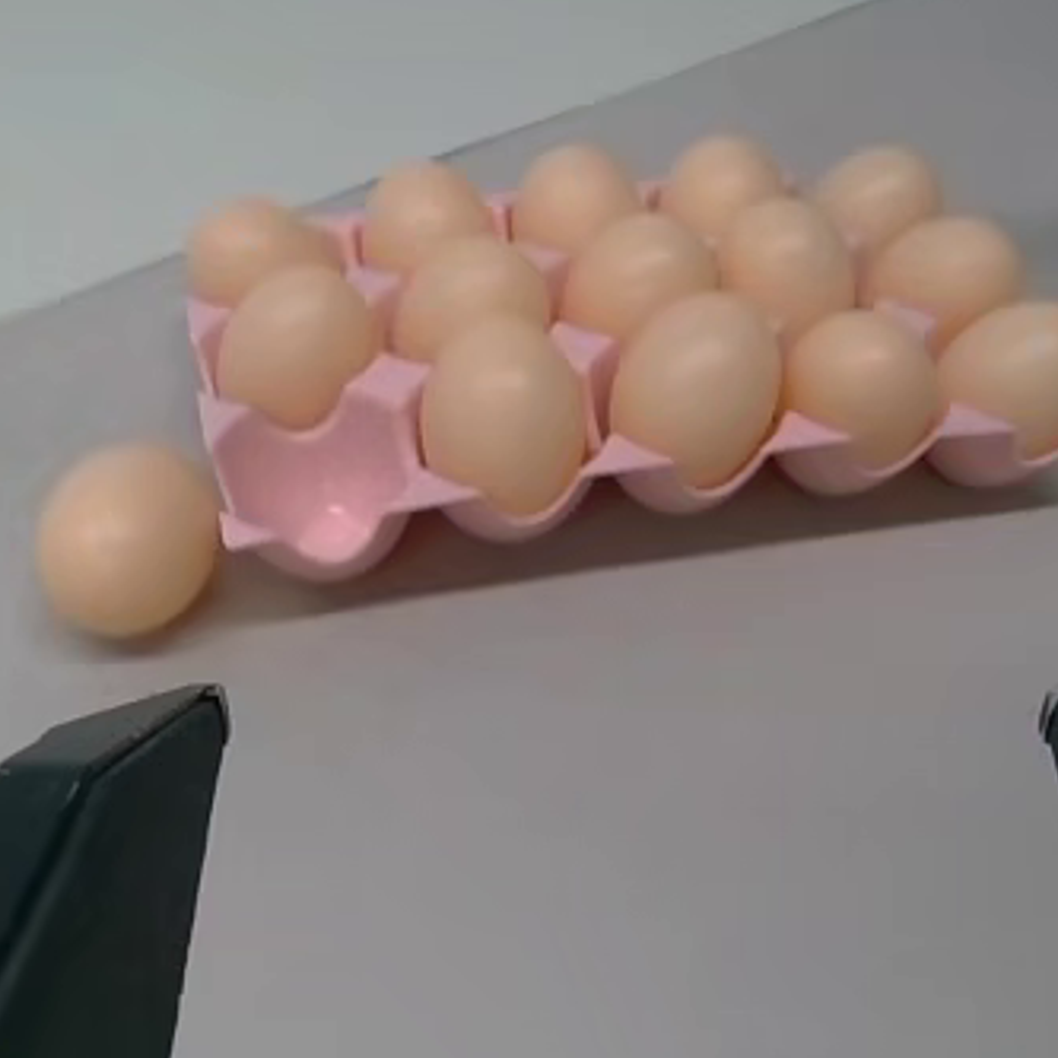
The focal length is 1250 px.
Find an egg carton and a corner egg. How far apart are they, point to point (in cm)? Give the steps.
Egg carton: at (316, 503), depth ~ 29.6 cm
Corner egg: at (697, 376), depth ~ 28.4 cm
Gap in the image plane ~ 9.3 cm
Depth gap = 29.6 - 28.4 = 1.2 cm
Total distance = sqrt(gap in the image plane**2 + depth gap**2) = sqrt(9.3**2 + 1.2**2) = 9.4 cm
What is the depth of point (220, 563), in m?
0.30
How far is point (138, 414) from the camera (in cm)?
34.5
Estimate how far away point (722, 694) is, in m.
0.28
